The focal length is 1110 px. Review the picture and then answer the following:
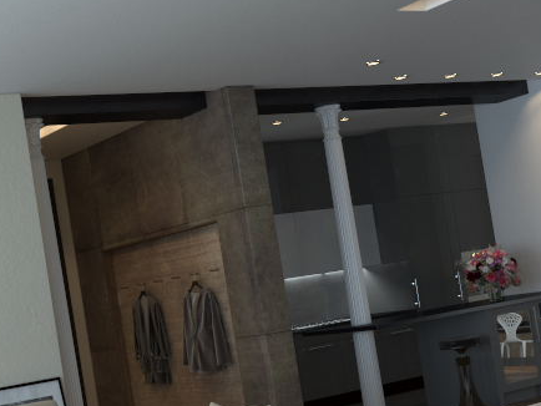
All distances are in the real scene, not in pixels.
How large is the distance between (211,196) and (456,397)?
10.8ft

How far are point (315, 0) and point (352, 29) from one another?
0.97 metres

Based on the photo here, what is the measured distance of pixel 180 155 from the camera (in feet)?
30.7

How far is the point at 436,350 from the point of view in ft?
35.2

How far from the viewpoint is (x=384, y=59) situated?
8.85 metres

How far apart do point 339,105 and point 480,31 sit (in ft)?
6.09

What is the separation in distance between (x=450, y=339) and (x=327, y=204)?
324 cm

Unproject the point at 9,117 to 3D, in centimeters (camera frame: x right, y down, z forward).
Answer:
(-181, -60, 761)

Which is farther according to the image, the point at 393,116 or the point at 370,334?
the point at 393,116

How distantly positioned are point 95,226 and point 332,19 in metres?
4.22

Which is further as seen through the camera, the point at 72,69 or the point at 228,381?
the point at 228,381

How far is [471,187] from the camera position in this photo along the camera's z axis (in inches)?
537

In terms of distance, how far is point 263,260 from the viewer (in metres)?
8.74

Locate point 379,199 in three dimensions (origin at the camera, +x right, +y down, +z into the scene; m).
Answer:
(1.25, -0.03, 13.12)

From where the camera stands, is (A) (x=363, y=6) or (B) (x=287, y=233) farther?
(B) (x=287, y=233)

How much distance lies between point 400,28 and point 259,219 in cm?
189

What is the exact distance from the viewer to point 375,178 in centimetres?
1314

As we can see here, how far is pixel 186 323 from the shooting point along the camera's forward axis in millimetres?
9463

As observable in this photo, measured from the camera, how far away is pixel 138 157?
9891 millimetres

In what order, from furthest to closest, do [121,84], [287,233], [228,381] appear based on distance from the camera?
[287,233] → [228,381] → [121,84]

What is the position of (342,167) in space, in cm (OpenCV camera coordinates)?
(62, -31, 995)

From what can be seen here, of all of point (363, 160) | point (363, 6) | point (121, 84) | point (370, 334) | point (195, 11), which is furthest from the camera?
point (363, 160)

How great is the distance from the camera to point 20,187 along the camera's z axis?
7.57m
